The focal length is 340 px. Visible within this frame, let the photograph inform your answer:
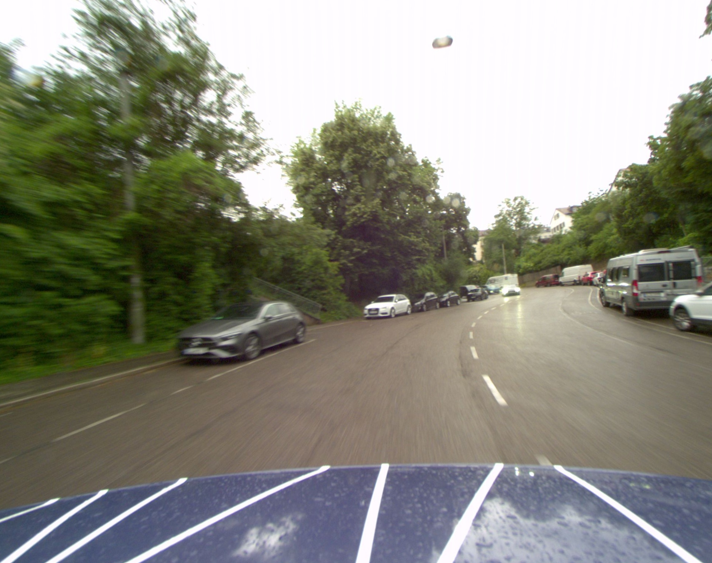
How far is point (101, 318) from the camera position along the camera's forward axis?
897cm

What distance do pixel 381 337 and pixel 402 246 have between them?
15189 millimetres

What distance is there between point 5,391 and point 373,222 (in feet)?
62.1

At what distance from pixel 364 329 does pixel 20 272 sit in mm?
10660

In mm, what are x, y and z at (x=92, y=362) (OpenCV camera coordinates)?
(-6418, 2021, 8933)

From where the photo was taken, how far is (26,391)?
693 cm

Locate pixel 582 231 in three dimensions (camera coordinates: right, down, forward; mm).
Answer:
(37998, -8244, 53170)

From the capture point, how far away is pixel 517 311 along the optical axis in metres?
18.0

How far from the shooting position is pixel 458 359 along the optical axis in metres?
7.64

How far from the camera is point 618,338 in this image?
902 centimetres

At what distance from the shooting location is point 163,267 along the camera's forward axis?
1178cm

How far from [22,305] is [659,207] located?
34825 mm

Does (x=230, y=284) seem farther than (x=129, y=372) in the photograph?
Yes

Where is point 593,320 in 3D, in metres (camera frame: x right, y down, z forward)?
(9.67, 1.57, 12.72)

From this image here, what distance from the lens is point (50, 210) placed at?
30.3 ft

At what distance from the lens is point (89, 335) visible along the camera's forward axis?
936 cm

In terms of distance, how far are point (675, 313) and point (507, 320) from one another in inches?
241

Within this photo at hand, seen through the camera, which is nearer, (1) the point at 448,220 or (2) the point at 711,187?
(2) the point at 711,187

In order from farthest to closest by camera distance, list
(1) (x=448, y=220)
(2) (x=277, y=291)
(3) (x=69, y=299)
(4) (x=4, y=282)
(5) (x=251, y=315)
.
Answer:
1. (1) (x=448, y=220)
2. (2) (x=277, y=291)
3. (5) (x=251, y=315)
4. (3) (x=69, y=299)
5. (4) (x=4, y=282)

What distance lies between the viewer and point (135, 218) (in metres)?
10.0

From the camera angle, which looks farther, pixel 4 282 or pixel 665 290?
pixel 665 290

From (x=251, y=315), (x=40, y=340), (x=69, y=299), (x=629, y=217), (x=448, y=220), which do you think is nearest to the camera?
(x=40, y=340)

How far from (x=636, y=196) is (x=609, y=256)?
26.5 meters
